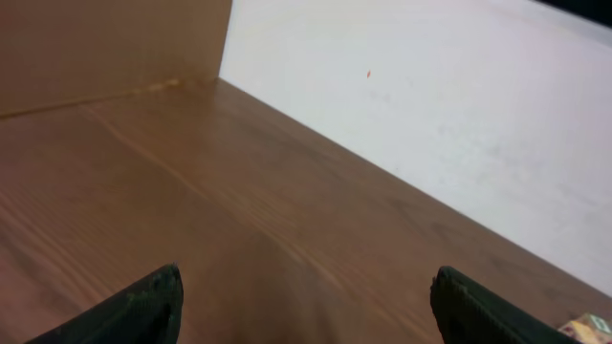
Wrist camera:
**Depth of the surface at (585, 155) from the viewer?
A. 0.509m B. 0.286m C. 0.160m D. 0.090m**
A.

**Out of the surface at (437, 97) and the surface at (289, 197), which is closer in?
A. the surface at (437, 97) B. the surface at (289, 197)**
B.

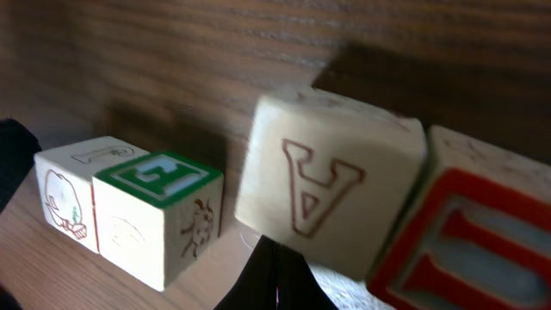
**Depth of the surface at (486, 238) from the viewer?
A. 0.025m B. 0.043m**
B.

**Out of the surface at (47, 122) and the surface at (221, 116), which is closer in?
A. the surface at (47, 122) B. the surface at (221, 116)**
B.

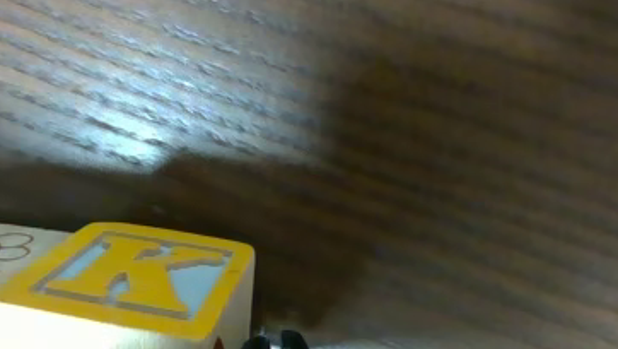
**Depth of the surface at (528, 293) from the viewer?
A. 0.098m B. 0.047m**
A.

